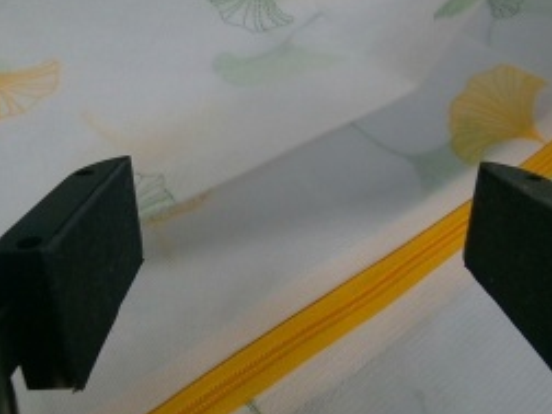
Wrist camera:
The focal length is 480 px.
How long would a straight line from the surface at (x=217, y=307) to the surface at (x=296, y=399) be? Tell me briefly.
Close to 3.5 cm.
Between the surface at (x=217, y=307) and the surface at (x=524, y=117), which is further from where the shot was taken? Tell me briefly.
That would be the surface at (x=524, y=117).
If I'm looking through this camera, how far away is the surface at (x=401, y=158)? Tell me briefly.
The depth is 17.2 cm.
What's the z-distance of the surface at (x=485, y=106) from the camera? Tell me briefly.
About 18.6 cm.
